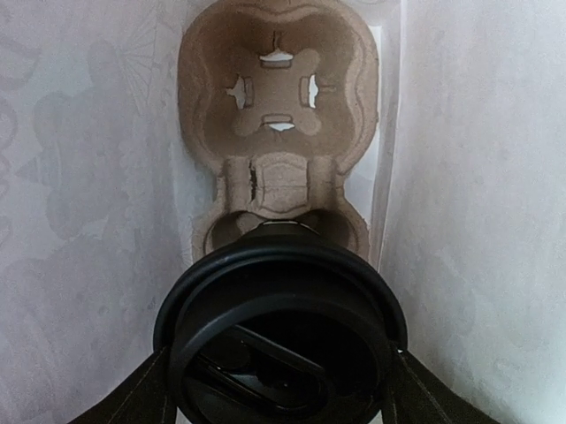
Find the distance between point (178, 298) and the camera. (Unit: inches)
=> Approx. 3.5 inches.
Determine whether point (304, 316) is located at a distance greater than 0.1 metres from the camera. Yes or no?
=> No.
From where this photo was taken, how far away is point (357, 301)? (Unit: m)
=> Approx. 0.083 metres.
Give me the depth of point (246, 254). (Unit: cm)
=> Approx. 9.0 centimetres.
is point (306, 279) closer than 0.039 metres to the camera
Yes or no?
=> No.
